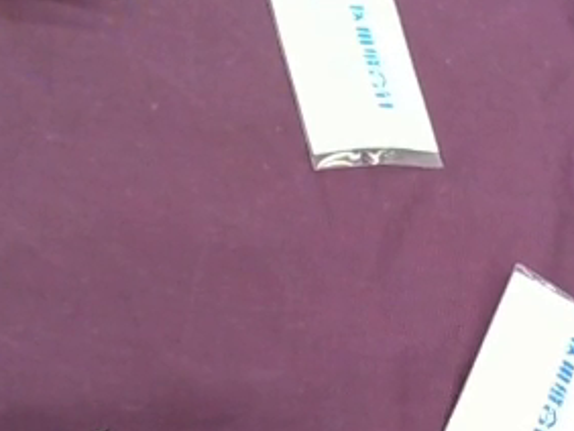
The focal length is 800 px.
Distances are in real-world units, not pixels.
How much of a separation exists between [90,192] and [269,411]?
7.4cm

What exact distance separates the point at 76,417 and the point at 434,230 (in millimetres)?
124

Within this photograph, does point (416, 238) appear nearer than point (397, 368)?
No

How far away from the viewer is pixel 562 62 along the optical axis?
0.312 m

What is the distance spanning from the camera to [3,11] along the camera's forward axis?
0.230 m

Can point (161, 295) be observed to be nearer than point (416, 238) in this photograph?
Yes

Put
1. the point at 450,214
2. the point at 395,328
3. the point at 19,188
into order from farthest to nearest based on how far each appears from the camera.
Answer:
the point at 450,214 > the point at 395,328 > the point at 19,188

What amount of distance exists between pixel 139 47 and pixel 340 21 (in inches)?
2.80

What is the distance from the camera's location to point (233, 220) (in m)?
0.230

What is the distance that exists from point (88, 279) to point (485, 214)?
0.131 meters

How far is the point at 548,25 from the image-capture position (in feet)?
1.040

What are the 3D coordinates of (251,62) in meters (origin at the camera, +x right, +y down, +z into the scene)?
(-0.010, -0.046, 0.254)

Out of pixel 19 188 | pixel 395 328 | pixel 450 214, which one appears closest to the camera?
pixel 19 188

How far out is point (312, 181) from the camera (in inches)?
9.63

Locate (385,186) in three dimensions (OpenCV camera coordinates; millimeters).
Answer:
(32, -9, 254)

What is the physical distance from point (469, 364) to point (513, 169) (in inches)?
3.09

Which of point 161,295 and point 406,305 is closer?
point 161,295

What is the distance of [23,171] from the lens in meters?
0.213

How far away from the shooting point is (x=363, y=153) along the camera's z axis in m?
0.256

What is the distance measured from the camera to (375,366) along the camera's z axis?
22.7cm

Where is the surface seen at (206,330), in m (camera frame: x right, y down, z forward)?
(-0.021, 0.031, 0.213)

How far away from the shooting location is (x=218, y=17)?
25.7 cm
